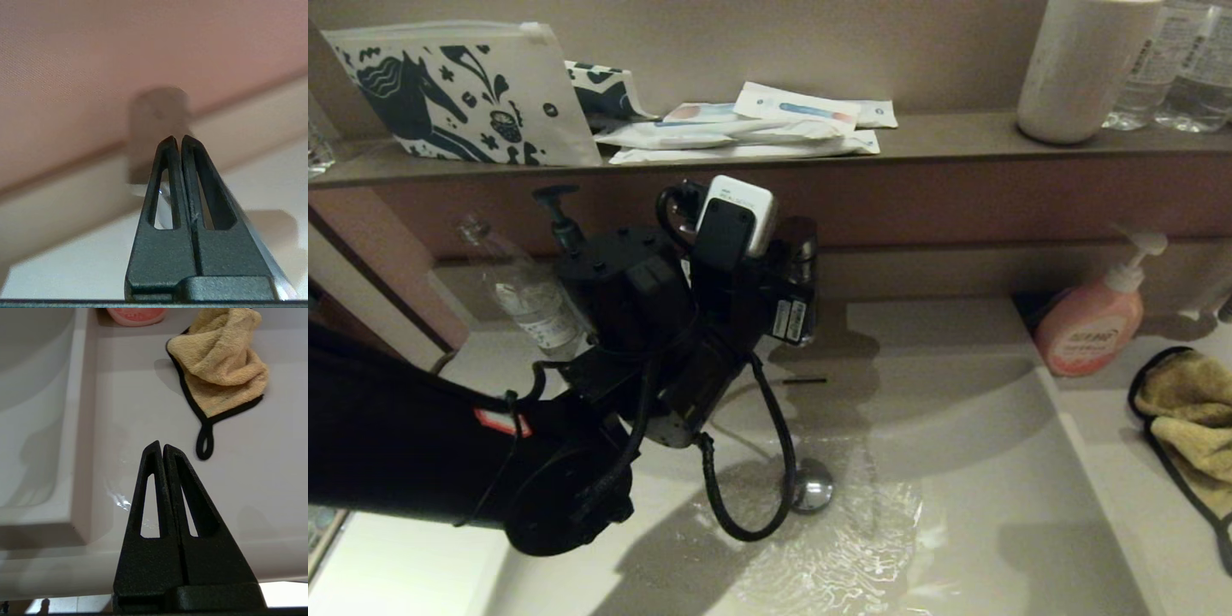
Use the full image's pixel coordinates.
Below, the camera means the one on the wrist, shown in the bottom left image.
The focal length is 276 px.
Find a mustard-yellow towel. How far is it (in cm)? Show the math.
Pixel: (220, 364)
Edge pixels: (182, 390), (266, 365)
Size in the image = √((266 - 182)² + (390 - 365)²) = 88 px
Real size ≈ 10.2 cm
Distance from the camera = focal length × real size / size in the image = 276 × 10.2 / 88 = 32.0 cm
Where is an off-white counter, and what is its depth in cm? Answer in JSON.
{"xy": [297, 457], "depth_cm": 29.7}
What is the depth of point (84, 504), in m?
0.252
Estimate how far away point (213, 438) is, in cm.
31.1
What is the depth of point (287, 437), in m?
0.312
